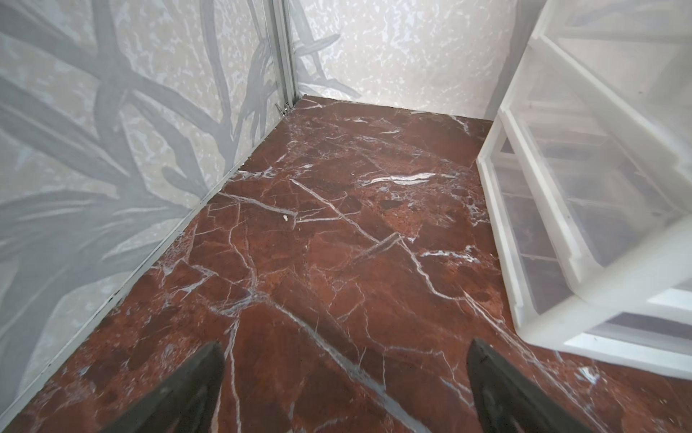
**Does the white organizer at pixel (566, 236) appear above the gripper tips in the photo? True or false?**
True

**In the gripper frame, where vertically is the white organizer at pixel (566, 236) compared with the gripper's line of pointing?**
0.5cm up

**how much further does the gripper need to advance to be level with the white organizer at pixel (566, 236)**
Roughly 7.3cm

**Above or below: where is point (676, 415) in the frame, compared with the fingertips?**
Below

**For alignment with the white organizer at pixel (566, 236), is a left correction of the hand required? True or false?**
False

